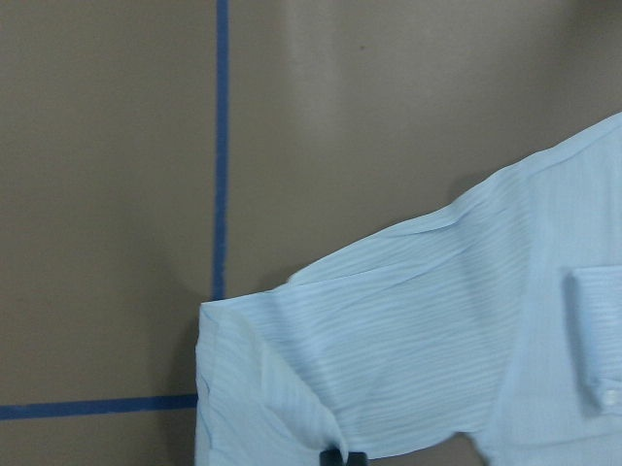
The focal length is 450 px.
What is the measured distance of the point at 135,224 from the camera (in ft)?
1.137

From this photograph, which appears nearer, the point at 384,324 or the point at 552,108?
the point at 384,324

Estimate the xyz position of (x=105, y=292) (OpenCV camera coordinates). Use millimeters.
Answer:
(-153, 42, 335)

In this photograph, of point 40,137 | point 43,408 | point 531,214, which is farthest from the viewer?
point 531,214

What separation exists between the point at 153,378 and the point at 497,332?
26.7 centimetres

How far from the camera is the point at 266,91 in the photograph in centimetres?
37.9

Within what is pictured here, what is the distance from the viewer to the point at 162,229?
34.9 cm

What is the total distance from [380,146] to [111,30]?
0.242 m

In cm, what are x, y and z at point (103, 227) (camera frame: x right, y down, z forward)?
(-15.8, -0.6, 34.4)

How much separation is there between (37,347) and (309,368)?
0.646 feet

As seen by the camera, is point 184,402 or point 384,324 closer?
point 184,402

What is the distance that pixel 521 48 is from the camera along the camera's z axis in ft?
1.351

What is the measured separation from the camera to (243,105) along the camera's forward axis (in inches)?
14.73

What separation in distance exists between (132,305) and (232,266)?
78 millimetres

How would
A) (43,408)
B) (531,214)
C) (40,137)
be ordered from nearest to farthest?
(43,408) → (40,137) → (531,214)

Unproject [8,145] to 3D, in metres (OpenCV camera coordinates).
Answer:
(-0.233, -0.070, 0.346)

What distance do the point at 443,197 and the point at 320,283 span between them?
12.8cm

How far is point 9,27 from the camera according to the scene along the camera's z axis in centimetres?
36.2

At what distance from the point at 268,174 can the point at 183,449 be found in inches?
8.48

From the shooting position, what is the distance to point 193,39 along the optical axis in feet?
1.243

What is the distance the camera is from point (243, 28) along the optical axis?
1.266ft

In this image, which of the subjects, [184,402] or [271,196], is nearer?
[184,402]

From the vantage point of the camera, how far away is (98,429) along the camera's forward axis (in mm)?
318
